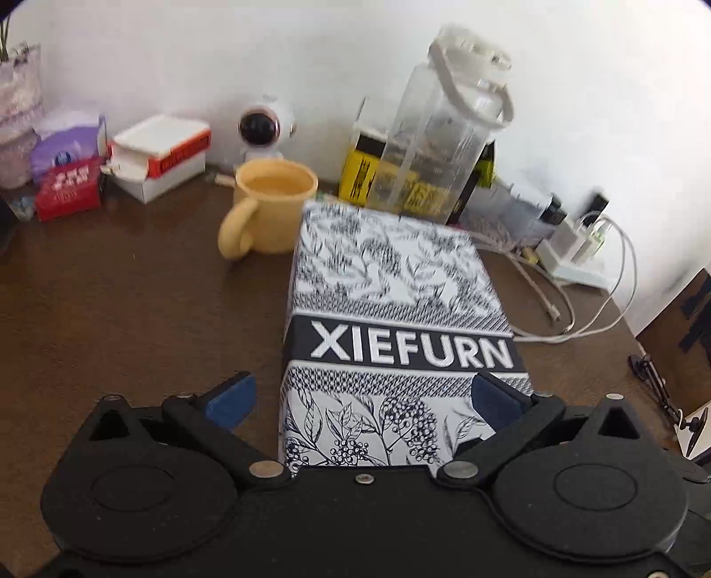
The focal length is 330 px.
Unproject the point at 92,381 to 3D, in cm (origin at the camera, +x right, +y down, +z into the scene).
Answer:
(-22.9, 7.1, 20.6)

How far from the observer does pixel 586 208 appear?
54.9cm

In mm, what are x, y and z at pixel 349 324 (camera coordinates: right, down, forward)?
(-8, 16, 199)

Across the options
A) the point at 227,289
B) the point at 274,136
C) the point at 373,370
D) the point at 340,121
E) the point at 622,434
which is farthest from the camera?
the point at 340,121

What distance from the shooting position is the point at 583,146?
45.9 cm

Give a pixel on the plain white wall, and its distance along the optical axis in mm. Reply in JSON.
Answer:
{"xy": [222, 54], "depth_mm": 356}

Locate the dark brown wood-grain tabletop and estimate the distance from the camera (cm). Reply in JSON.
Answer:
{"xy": [125, 311], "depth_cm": 26.0}

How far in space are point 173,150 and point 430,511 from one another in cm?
46.1

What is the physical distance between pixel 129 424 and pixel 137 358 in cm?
21.6

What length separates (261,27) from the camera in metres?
0.334

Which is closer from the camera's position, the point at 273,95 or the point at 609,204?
the point at 273,95

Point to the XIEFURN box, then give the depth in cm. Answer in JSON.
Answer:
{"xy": [396, 338], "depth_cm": 20.2}

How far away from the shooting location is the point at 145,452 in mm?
56

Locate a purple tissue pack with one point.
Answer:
(67,147)

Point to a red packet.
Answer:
(67, 187)

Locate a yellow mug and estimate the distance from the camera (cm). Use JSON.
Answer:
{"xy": [267, 209], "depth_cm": 32.9}

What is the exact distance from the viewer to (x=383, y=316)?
21.1 cm

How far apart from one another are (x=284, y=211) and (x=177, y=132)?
0.230 m

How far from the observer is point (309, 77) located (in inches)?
15.84

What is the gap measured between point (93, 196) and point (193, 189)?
0.505 feet

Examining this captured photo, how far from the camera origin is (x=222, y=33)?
33.1cm

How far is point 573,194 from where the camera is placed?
0.532 meters
